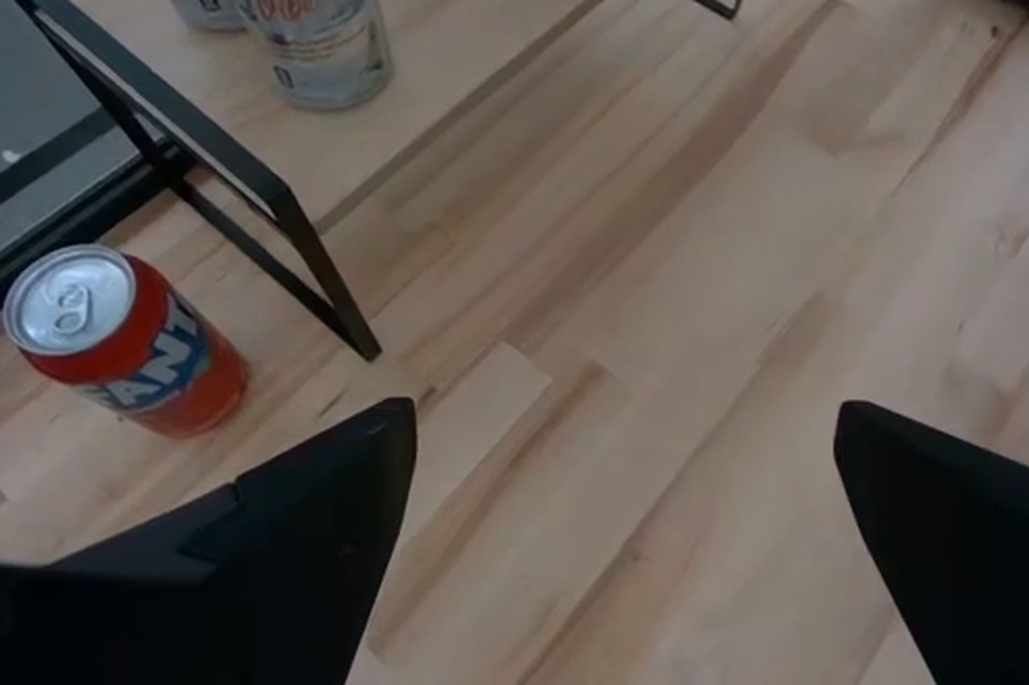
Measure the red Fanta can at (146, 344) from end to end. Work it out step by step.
Physical size ~ 12.8 cm
Endpoints: (17, 278), (245, 396)
Size in pixels = sqrt((245 - 17)**2 + (396 - 278)**2) = 257 px
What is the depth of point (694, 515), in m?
0.386
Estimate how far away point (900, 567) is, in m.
0.089
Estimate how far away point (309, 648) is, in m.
0.073
